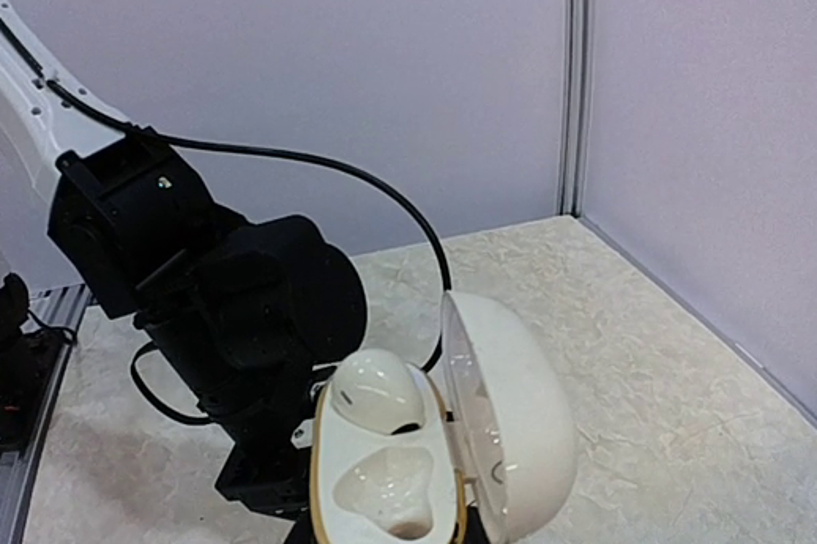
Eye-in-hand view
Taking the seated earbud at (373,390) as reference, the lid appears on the right side in the photo.
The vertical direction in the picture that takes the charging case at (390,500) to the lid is up.
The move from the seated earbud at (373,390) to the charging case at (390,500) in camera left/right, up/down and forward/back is 0.3 cm to the right, 1.3 cm down and 1.3 cm back.
